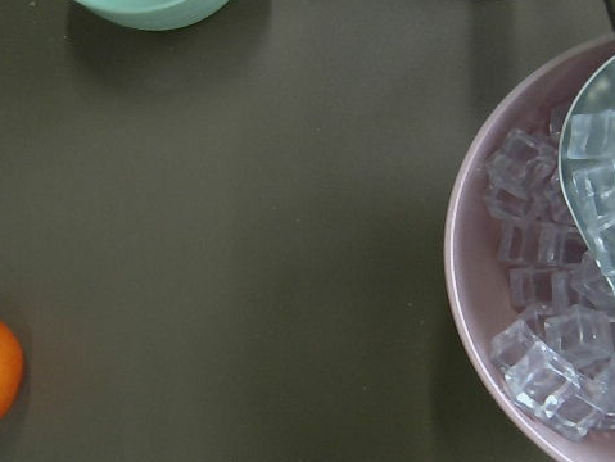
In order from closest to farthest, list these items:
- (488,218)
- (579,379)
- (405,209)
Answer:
1. (579,379)
2. (488,218)
3. (405,209)

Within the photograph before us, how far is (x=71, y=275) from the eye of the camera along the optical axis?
37.4 centimetres

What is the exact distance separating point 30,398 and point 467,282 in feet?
0.882

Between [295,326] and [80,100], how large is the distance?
205mm

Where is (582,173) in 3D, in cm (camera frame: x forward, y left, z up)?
(25.3, -11.9, 2.5)

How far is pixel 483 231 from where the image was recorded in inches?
11.99

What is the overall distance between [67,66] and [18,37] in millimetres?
43

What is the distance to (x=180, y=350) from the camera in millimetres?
354

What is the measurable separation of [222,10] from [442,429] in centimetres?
29.4

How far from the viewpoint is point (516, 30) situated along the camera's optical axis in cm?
36.4

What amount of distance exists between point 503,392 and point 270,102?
0.228 m

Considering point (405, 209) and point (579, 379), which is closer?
point (579, 379)

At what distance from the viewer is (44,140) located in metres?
0.397

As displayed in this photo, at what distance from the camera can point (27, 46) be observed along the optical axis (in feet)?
1.355

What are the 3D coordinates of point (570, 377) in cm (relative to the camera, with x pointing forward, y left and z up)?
(25.8, -11.8, -6.6)

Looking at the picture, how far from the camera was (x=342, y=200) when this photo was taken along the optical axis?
35.8cm

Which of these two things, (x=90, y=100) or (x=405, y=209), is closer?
(x=405, y=209)

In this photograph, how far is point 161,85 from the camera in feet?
1.287

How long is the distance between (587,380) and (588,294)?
1.57 inches

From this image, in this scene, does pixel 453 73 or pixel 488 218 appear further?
pixel 453 73

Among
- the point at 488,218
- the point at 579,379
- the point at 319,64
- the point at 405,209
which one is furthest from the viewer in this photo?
the point at 319,64

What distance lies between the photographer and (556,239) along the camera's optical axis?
29.0 cm

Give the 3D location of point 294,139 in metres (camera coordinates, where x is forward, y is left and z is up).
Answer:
(0.371, 0.008, 0.057)
